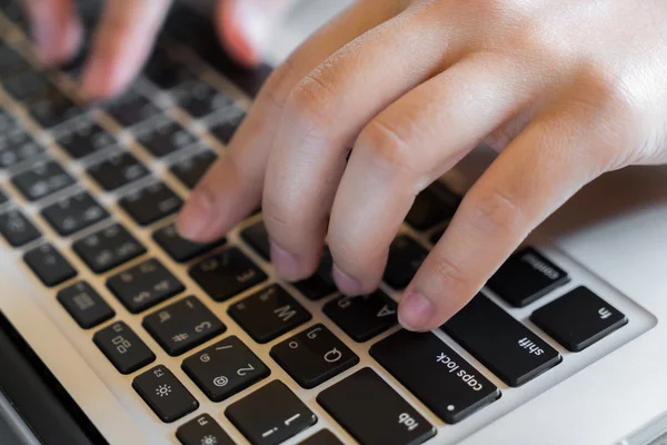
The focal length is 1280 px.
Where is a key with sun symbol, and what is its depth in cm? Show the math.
Position in the image: (165, 394)
Opposite edges: (140, 374), (188, 413)
Size in the image = √((188 − 140)² + (413 − 374)²) = 62 px
Physical size ≈ 1.3 cm
Distance = focal length × physical size / size in the image = 1280 × 1.3 / 62 = 26.8 cm
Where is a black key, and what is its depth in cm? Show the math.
Position in the image: (435, 374)
Opposite edges: (381, 340), (485, 405)
Size in the image = √((485 − 381)² + (405 − 340)²) = 123 px
Physical size ≈ 2.6 cm
Distance = focal length × physical size / size in the image = 1280 × 2.6 / 123 = 27.1 cm
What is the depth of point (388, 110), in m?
0.282
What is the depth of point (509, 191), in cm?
27.3
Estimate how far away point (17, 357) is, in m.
0.291
